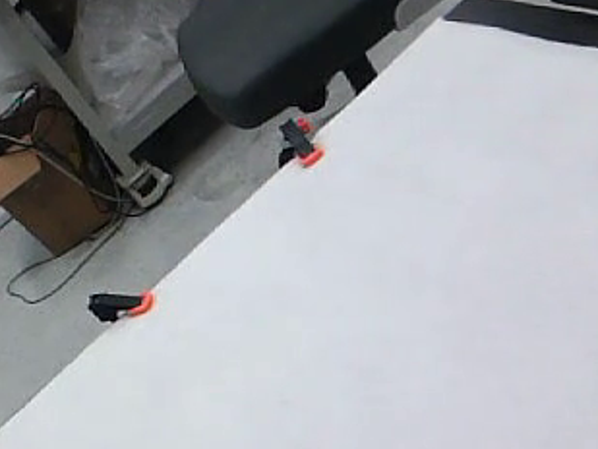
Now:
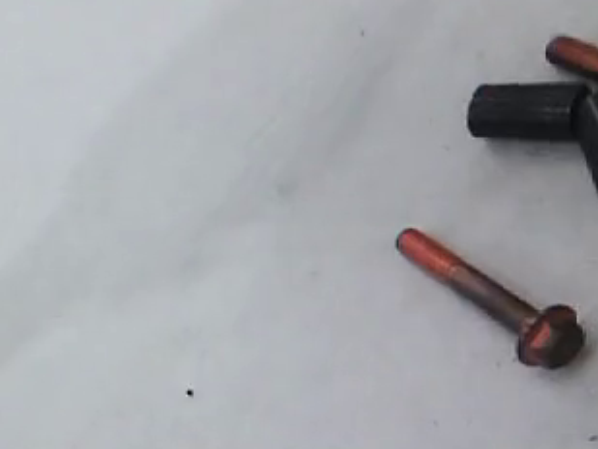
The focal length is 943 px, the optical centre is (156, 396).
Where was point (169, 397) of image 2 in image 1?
out of view
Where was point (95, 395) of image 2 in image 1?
out of view
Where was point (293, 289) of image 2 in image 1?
out of view
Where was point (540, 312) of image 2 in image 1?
out of view
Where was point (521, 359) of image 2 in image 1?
out of view
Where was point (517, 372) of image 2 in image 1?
out of view
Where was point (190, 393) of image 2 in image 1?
out of view
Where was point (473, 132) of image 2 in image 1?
out of view
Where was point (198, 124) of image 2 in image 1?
out of view
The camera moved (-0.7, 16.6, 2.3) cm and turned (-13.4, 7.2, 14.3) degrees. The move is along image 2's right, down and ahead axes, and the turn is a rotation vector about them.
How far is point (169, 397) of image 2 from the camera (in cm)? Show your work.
In image 1: out of view, so can't triangulate
Estimated depth ~ 37.3 cm
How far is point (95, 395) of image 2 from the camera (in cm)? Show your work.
In image 1: out of view, so can't triangulate
Estimated depth ~ 39.8 cm
